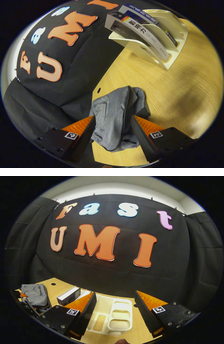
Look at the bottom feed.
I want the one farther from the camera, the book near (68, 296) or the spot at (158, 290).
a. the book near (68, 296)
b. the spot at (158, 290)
b.

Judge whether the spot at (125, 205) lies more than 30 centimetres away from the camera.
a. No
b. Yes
b.

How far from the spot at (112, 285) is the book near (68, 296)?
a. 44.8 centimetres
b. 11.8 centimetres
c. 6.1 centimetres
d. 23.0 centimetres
a.

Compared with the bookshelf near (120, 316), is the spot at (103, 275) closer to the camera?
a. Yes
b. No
b.

